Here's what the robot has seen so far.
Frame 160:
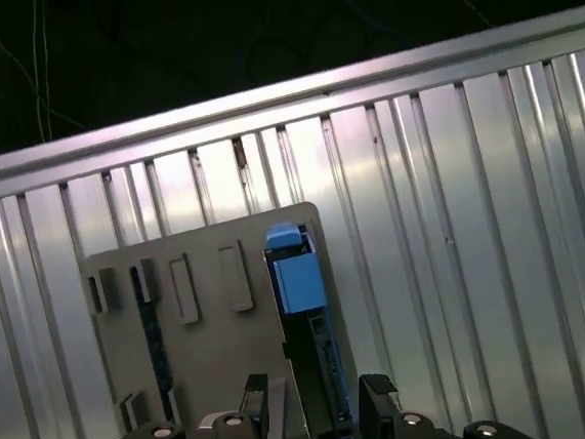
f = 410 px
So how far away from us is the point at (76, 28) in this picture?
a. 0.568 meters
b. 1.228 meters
b.
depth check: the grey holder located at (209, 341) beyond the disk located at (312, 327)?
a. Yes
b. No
a.
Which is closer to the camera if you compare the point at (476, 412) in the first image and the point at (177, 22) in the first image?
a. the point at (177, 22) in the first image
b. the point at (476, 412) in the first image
b.
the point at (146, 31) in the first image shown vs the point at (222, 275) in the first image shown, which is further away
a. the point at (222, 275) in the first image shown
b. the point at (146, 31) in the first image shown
b.
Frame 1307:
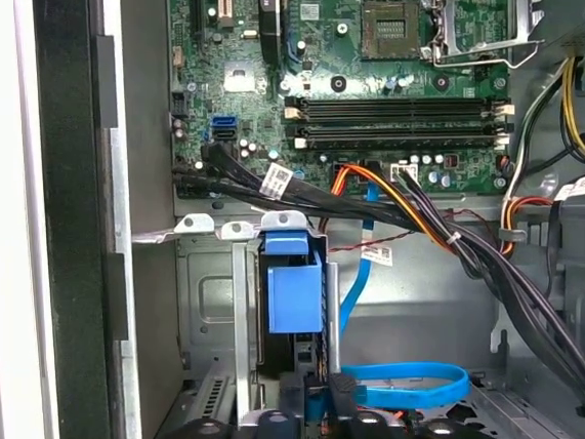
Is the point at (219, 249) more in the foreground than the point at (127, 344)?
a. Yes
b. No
b.
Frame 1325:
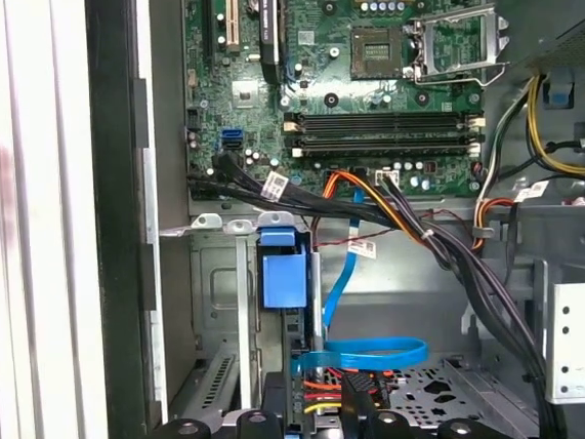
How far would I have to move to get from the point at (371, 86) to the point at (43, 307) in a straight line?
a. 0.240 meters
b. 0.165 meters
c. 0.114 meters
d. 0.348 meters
d.
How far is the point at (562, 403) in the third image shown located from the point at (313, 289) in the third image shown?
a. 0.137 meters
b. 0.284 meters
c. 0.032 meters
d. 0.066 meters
a.
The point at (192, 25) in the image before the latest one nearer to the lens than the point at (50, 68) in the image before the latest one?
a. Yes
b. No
b.
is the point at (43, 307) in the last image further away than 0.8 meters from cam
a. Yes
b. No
b.
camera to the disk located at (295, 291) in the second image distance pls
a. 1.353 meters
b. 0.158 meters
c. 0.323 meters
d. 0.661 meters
b.
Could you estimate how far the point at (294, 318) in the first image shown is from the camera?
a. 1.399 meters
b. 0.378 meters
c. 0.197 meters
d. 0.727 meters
c.
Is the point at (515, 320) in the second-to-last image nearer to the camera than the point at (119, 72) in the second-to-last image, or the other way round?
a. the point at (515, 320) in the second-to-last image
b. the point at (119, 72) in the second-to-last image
b.
